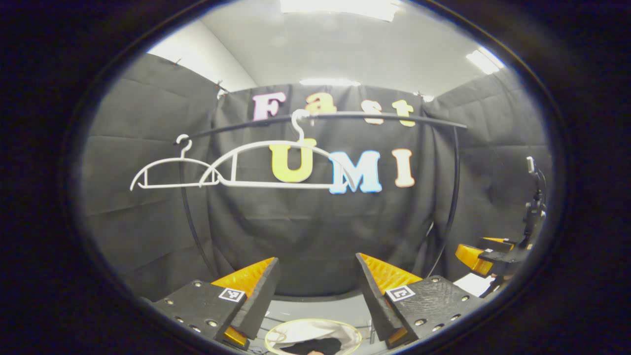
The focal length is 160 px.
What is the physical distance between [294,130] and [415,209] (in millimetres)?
1129

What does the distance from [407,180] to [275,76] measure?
10.505 feet

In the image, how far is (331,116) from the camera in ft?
1.151

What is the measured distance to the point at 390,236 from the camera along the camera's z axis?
3.325 ft

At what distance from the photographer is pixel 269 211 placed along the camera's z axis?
3.232 ft

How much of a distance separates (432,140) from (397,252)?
3.484 ft

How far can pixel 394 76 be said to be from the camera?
1.985 metres

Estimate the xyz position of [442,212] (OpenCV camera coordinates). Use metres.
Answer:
(0.903, 0.259, 0.823)

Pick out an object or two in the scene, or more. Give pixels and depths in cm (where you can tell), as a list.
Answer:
- hamper (315, 335)
- rail (368, 115): 33.6 cm
- hangers (276, 167)

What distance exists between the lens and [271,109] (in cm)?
112.7

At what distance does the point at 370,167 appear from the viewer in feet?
3.318

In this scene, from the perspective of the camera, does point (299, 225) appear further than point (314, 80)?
No

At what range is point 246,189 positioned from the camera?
3.218 feet

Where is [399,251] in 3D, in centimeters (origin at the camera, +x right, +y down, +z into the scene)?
(68.0, 65.6, 102.4)

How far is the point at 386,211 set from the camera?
1.004 metres

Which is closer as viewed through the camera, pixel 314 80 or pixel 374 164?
pixel 374 164

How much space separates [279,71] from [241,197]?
287.6 centimetres
